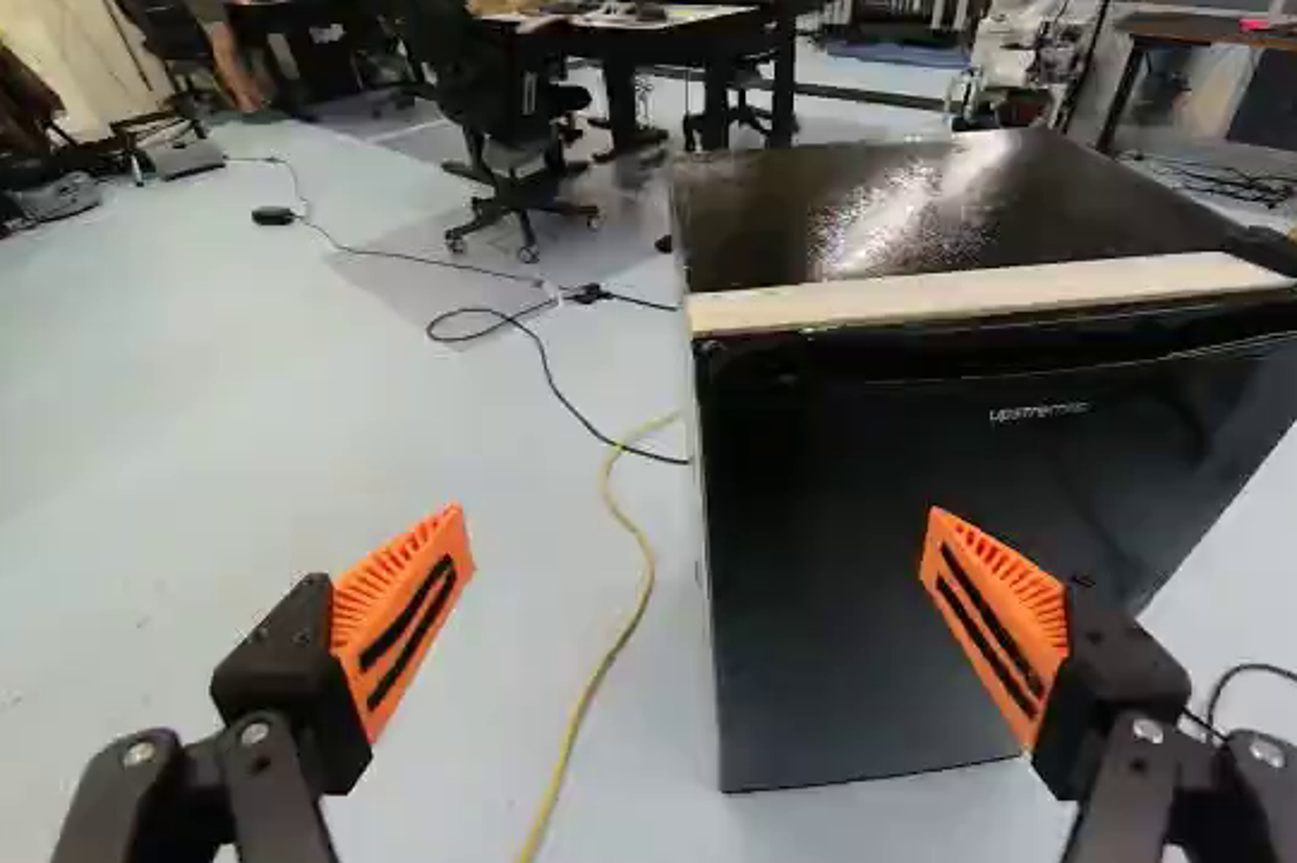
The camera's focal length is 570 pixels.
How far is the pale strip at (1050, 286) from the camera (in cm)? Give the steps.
Real size ~ 41.5 cm
Edges: (689, 316), (1268, 269)
Size in pixels = sqrt((1268 - 689)**2 + (316 - 269)**2) = 581 px
Distance from the camera = focal length * real size / size in pixels = 570 * 41.5 / 581 = 40.7 cm
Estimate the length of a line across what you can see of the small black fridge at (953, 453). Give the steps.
Real size ~ 45.1 cm
Edges: (699, 474), (1287, 426)
Size in pixels = sqrt((1287 - 699)**2 + (474 - 426)**2) = 590 px
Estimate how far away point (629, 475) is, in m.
1.36
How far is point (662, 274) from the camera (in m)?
2.17
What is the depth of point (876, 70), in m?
4.52
